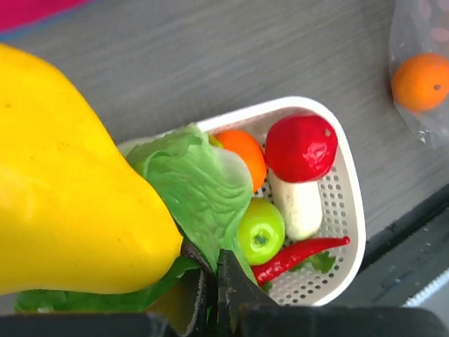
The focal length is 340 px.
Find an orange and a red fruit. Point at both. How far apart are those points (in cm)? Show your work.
Orange: at (424, 80), depth ≈ 45.2 cm
Red fruit: at (301, 141), depth ≈ 32.8 cm
Difference across the image ≈ 22.0 cm
Depth difference = 45.2 - 32.8 = 12.4 cm
Distance = √(difference across the image² + depth difference²) = √(22.0² + 12.4²) = 25.3 cm
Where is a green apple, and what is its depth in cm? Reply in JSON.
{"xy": [262, 224], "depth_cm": 36.9}
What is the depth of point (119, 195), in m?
0.103
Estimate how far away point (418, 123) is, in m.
0.527
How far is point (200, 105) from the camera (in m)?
0.404
